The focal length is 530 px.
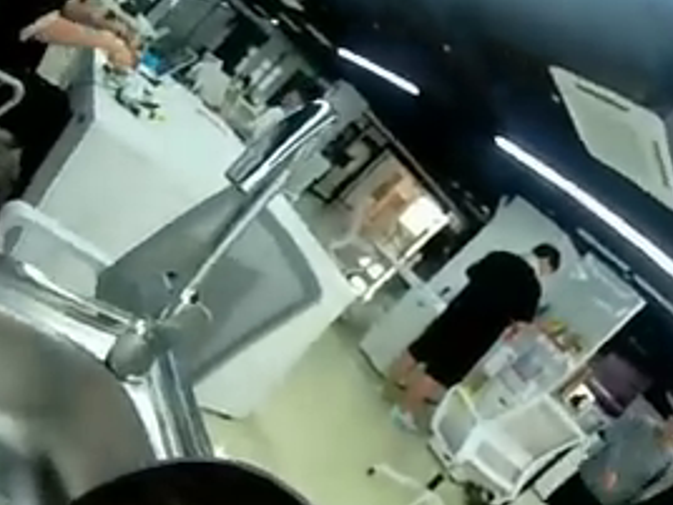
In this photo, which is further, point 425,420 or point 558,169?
point 558,169

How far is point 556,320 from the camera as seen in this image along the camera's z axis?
163.41 inches

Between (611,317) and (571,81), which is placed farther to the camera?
(611,317)

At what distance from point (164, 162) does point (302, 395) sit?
71.85 inches

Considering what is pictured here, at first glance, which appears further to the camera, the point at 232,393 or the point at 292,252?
the point at 232,393

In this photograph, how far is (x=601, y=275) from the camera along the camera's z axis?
4180mm

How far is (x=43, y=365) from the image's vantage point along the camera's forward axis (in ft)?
1.47

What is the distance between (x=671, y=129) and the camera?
8.639 ft

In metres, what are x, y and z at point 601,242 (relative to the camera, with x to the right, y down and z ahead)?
(2.448, -0.193, 4.577)

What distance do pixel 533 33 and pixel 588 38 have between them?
523 millimetres

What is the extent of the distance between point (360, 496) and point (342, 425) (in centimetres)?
59.5

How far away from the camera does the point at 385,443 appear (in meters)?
3.16

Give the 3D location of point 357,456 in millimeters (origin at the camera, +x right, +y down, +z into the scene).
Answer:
(104, 1099, 2735)

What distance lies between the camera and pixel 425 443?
369.0 centimetres

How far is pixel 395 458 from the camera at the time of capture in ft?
9.99

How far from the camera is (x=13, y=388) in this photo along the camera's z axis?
0.44 metres

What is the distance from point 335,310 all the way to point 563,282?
2959mm

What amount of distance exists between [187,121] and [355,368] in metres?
2.54

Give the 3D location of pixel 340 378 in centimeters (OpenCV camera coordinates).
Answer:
(2.2, 86.1, 359.3)

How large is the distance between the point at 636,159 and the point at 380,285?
265.9cm

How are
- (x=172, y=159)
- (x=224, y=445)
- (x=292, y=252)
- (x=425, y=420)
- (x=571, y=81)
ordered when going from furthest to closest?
(x=425, y=420), (x=571, y=81), (x=224, y=445), (x=172, y=159), (x=292, y=252)

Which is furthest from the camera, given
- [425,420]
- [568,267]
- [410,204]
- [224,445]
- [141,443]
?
[410,204]

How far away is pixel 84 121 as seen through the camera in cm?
134.3
